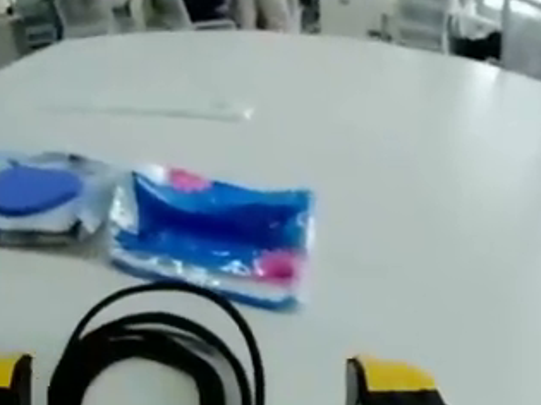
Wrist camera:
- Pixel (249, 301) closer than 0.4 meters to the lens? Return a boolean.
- True
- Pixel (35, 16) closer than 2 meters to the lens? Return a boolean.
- False
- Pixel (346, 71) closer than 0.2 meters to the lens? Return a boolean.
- False
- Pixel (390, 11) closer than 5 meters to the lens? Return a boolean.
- True
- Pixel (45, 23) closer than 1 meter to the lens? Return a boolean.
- False
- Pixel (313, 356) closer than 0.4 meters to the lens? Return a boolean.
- True
